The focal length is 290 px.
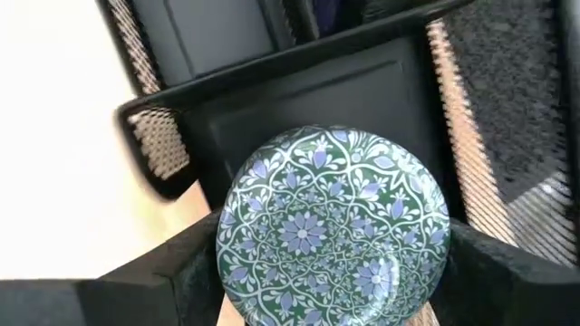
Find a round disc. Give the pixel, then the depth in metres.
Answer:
[331, 225], 0.081 metres

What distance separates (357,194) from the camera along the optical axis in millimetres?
80

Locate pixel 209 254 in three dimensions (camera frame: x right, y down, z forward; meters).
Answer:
(-0.022, 0.024, 0.078)

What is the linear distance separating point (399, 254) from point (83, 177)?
11.7cm

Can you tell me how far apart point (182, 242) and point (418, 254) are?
6.3 cm

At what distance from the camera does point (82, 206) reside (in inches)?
4.51

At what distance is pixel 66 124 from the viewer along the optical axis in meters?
0.109

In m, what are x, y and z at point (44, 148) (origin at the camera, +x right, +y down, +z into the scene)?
(-0.093, -0.006, 0.109)

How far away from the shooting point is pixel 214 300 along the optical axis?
0.082 metres

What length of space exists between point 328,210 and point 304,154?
0.67 inches

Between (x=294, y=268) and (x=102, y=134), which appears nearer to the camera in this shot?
(x=294, y=268)

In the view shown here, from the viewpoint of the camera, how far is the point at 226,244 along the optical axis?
0.079 meters

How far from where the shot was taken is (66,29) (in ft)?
0.340

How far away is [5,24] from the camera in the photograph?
0.331 ft

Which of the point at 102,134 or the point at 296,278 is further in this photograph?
the point at 102,134

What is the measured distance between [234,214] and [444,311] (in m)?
0.065

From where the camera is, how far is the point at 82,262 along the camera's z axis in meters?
0.118
